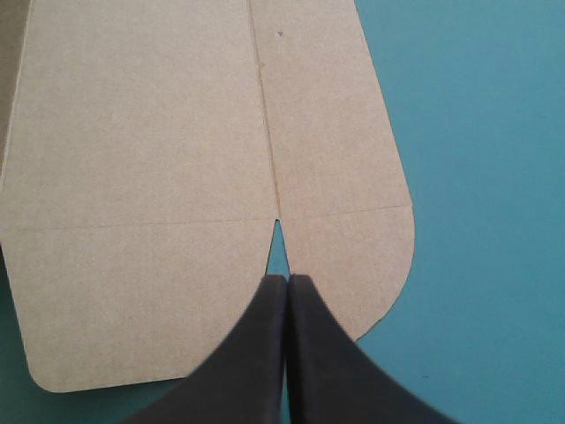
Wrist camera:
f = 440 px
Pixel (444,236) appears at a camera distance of 30 centimeters.
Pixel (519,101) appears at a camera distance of 35 centimeters.
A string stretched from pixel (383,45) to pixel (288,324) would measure 32 centimeters.
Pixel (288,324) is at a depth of 10 centimeters.
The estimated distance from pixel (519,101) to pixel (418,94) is 8 centimeters.
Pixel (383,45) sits 37 centimeters from the camera.
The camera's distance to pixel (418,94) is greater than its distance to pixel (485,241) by 5 centimeters.
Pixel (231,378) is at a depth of 7 centimeters.
